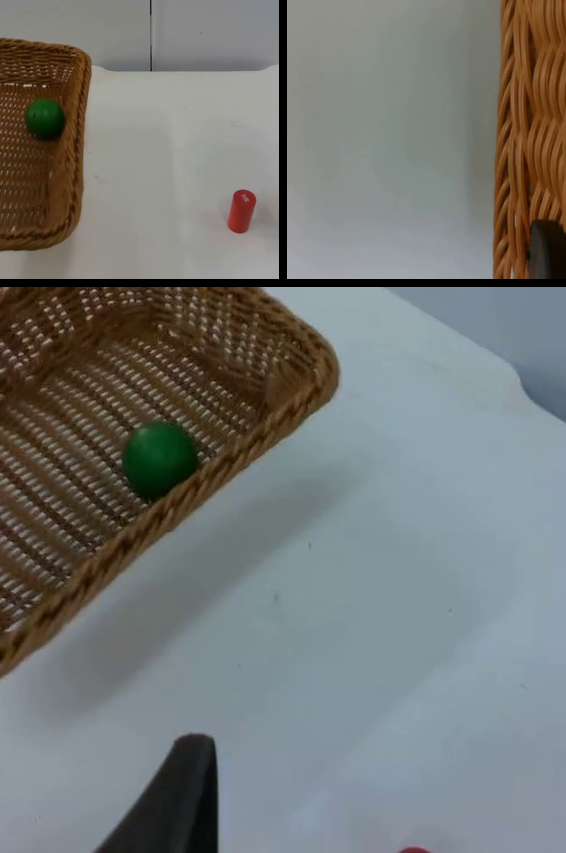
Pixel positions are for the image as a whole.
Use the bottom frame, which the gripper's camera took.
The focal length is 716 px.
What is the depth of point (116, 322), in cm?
51.7
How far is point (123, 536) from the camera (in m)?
0.357
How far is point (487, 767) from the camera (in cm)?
48.2
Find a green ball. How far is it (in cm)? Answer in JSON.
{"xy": [160, 459], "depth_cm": 43.2}
